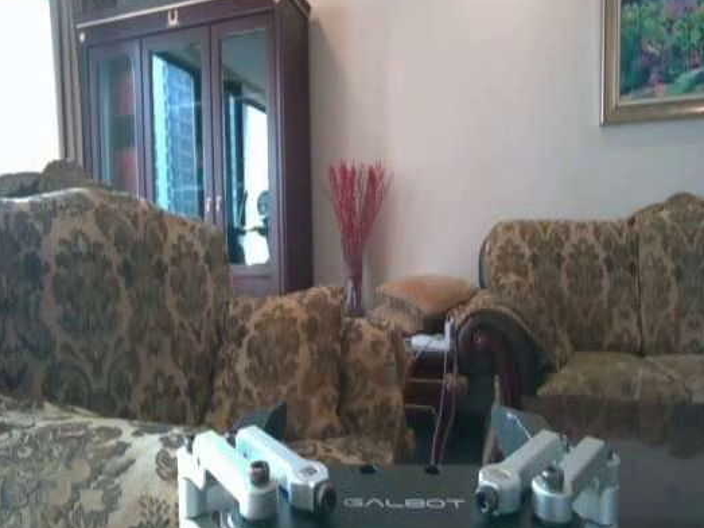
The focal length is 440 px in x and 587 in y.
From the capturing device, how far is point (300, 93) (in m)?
2.885

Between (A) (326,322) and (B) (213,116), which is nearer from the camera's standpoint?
(A) (326,322)

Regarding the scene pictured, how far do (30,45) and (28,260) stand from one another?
2669mm

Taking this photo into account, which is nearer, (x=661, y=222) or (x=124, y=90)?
(x=661, y=222)

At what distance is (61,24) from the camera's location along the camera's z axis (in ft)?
10.205

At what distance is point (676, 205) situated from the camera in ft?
7.342

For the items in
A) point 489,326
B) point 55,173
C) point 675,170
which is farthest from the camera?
point 675,170

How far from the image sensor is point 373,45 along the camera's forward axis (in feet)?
9.511

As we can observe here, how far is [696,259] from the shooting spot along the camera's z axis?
6.833 ft

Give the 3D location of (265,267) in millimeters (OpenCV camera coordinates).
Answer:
(-535, 14, 2725)

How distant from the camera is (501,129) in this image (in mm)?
2658

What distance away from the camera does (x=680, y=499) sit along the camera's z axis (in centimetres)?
77.2

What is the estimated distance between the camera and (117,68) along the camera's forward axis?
305.9 centimetres

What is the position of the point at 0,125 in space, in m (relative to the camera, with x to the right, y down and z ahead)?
(-2.181, -0.642, 2.772)

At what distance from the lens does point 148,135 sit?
9.748 feet

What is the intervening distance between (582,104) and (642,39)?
1.285ft

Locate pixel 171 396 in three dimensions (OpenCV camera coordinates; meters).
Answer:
(-0.512, 0.282, 1.249)

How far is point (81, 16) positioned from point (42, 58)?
0.337 metres

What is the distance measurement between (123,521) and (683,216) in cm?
258.7

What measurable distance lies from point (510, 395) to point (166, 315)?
1.328m

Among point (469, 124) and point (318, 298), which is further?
point (469, 124)

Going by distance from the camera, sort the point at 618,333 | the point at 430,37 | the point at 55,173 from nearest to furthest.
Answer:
the point at 55,173
the point at 618,333
the point at 430,37

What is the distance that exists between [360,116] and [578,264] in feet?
5.005
